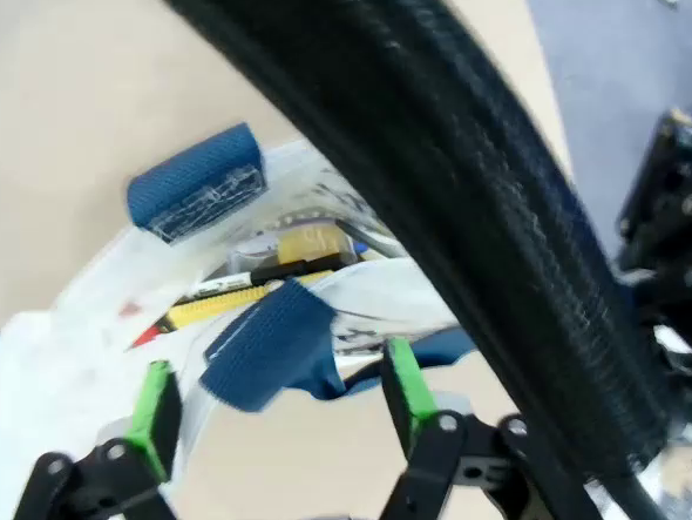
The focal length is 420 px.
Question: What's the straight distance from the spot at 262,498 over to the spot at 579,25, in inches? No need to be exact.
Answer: ~74in

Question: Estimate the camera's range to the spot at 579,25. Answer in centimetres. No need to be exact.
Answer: 136cm, roughly.

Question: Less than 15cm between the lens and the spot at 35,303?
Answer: nope

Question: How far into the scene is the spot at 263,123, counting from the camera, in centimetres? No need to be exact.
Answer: 35cm.

